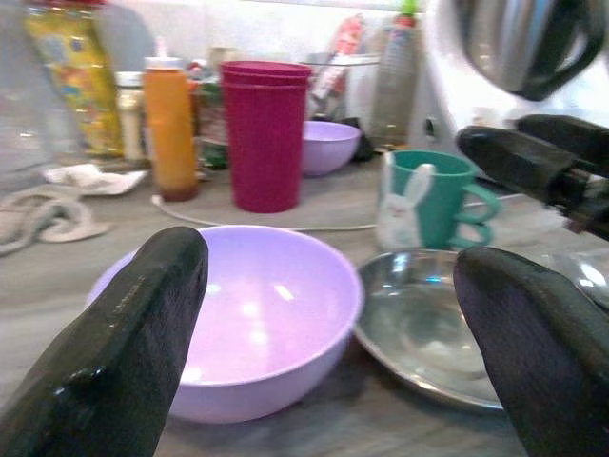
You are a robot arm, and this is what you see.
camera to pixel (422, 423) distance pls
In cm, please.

21.7

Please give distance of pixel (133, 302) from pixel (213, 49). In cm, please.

67.6

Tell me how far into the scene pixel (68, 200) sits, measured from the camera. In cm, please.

39.6

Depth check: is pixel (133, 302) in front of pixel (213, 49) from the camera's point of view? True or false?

true

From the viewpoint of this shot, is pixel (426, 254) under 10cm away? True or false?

false

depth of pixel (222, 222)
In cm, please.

43.6

